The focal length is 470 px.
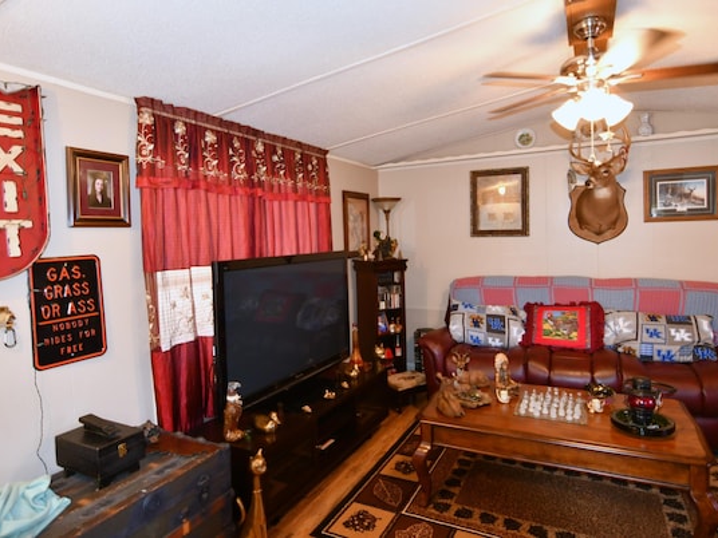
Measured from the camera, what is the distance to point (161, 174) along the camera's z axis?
7.59 ft

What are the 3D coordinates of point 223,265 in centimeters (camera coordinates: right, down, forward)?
(-65, -2, 223)

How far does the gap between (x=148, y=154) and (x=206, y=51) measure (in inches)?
24.9

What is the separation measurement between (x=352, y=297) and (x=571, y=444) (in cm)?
241

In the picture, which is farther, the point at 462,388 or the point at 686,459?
the point at 462,388

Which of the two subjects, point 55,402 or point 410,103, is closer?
point 55,402

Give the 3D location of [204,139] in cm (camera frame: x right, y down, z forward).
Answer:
(-86, -71, 258)

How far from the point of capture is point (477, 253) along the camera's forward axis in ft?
15.0

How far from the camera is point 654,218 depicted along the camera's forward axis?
3983mm

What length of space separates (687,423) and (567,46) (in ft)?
6.62

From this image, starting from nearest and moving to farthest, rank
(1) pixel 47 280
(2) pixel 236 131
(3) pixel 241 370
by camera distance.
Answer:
(1) pixel 47 280
(3) pixel 241 370
(2) pixel 236 131

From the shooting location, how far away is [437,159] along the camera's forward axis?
4.61m

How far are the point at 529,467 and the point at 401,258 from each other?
2.05 m

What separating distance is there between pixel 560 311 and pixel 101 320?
3.24 meters

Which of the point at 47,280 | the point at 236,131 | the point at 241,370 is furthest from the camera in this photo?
the point at 236,131

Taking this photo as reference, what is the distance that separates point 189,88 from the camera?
220 centimetres

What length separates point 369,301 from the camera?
13.5ft

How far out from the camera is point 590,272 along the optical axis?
419cm

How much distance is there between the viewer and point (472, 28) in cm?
213

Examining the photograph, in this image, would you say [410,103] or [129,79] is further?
[410,103]

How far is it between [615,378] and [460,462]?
1.20 m

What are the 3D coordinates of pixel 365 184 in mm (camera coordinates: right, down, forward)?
(56, -827, 4595)

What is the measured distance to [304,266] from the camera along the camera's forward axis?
9.55 ft
